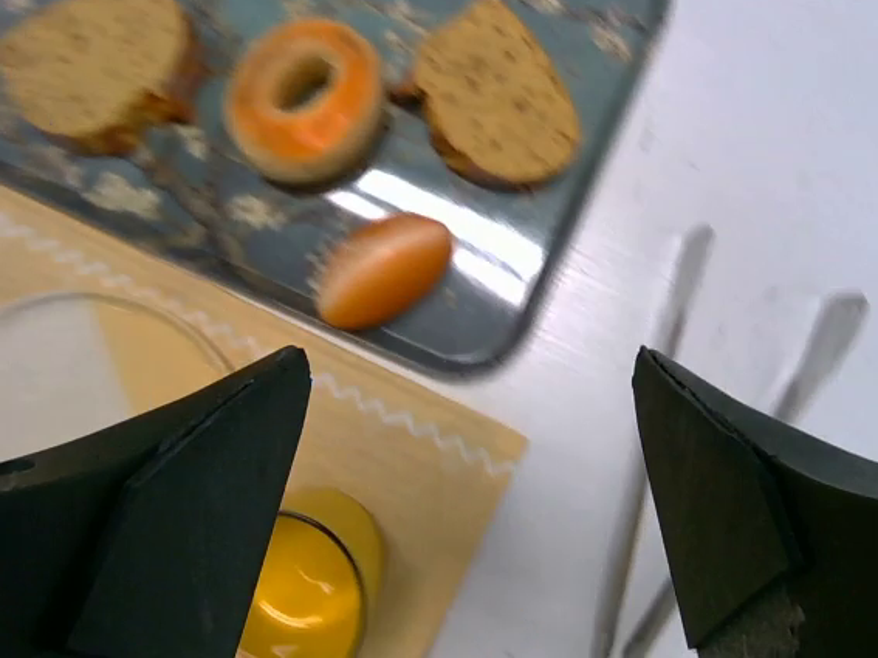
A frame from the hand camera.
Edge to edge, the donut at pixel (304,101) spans 8.8 centimetres.
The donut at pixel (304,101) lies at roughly 34.7 centimetres from the camera.
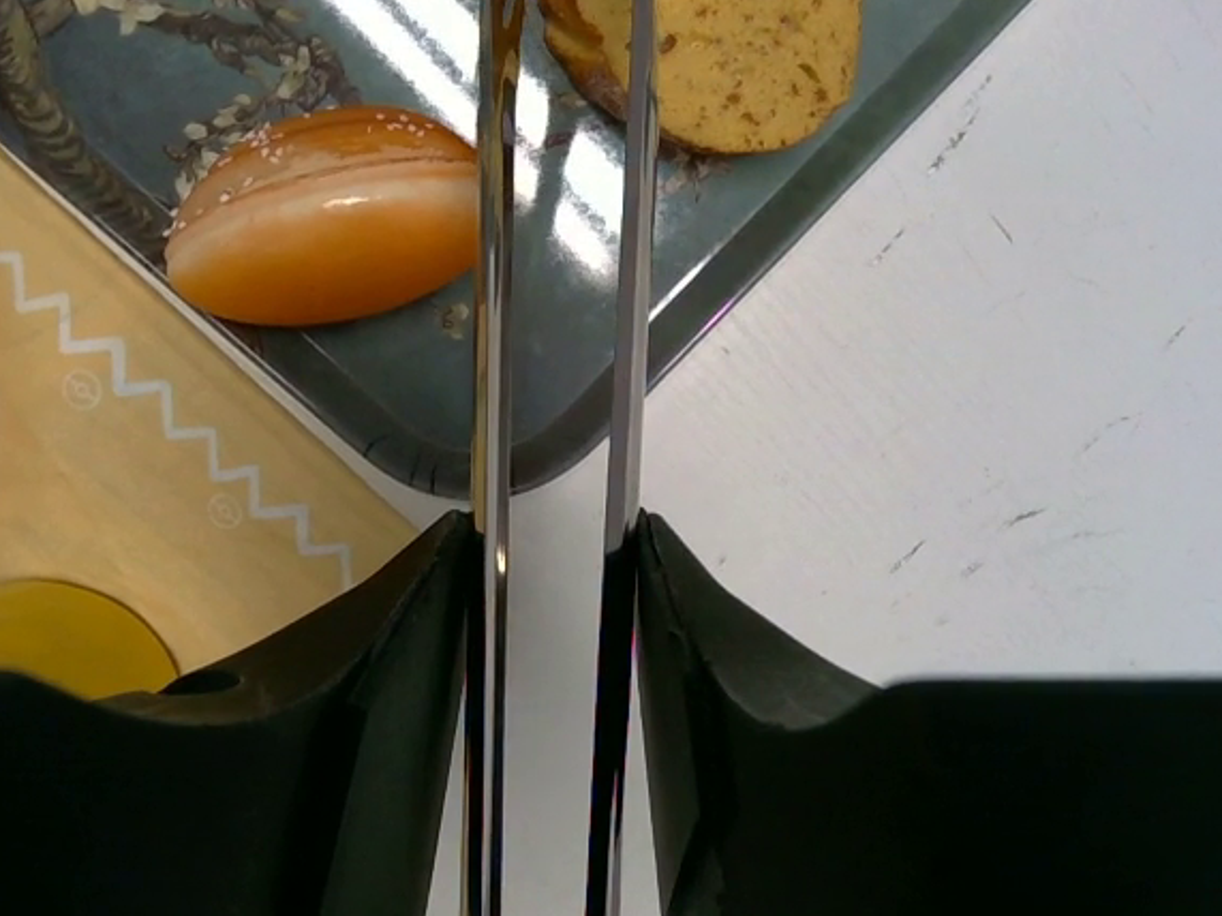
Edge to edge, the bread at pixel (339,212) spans 7.0 centimetres.
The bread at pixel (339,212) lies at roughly 18.7 centimetres from the camera.
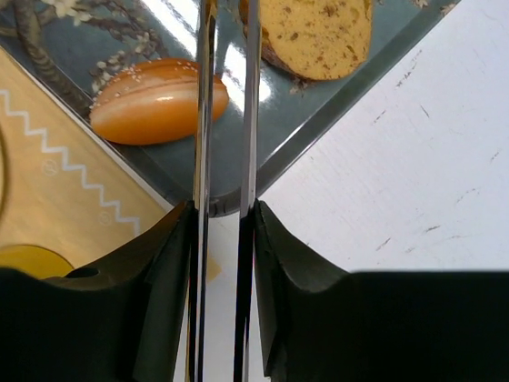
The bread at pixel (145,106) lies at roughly 19.7 centimetres from the camera.
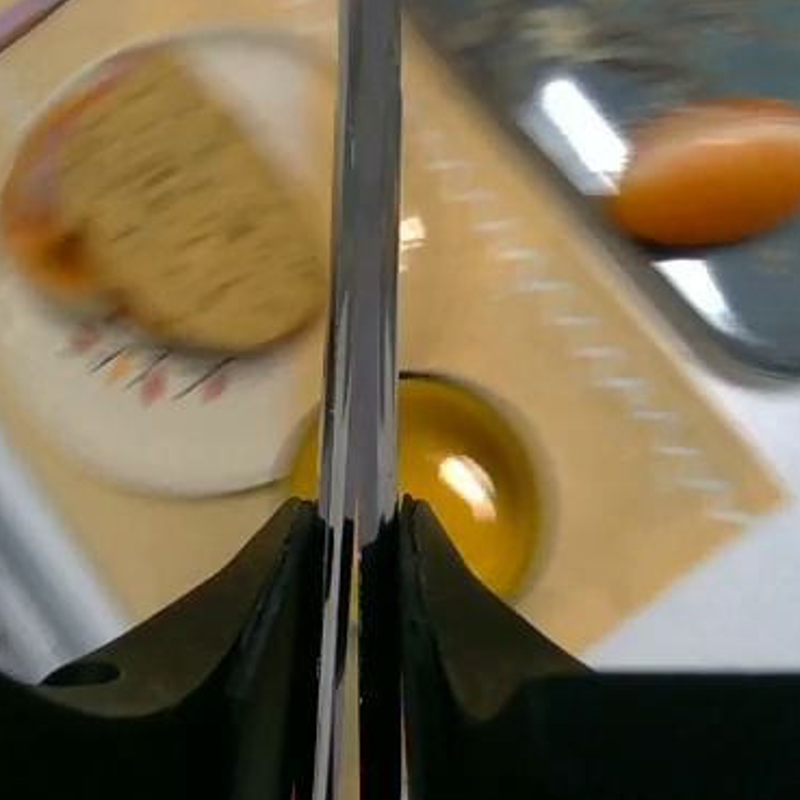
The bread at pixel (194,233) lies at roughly 35.0 centimetres from the camera.
